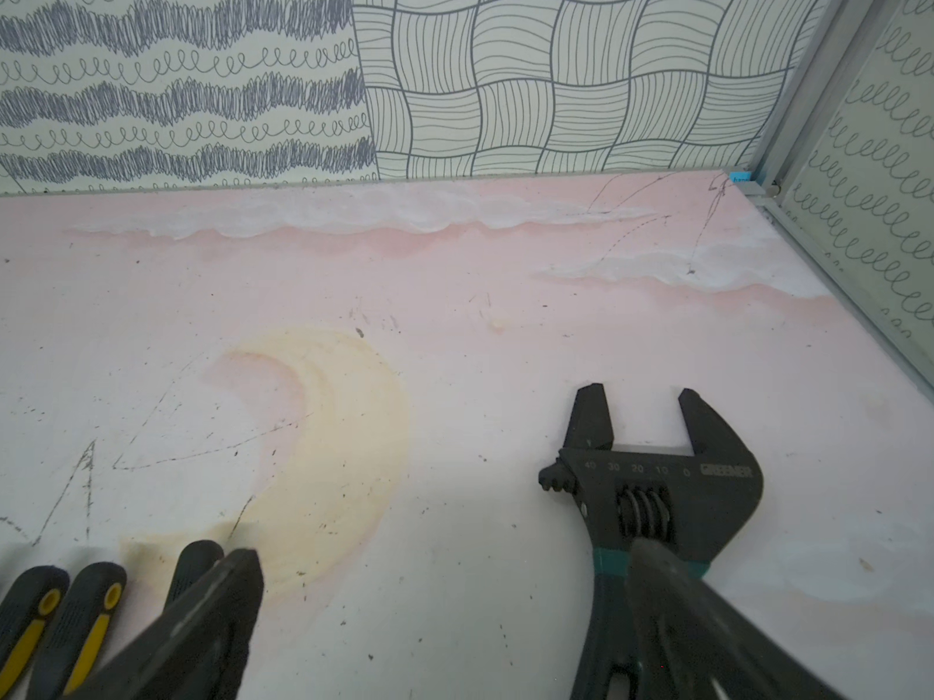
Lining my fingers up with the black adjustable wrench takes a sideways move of 9.8 centimetres to the right.
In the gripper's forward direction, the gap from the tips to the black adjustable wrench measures 5.8 centimetres.
